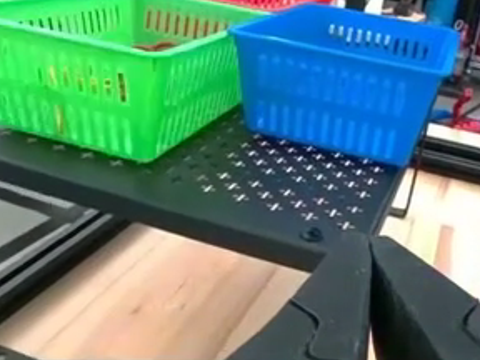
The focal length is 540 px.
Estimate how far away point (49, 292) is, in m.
0.36
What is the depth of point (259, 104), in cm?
28.5
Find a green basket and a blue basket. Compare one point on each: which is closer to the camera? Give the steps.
Green basket: pixel (100, 95), depth ≈ 23.0 cm
Blue basket: pixel (344, 70), depth ≈ 25.9 cm
Depths: 23.0 < 25.9
Answer: green basket
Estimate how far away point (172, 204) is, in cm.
22.2
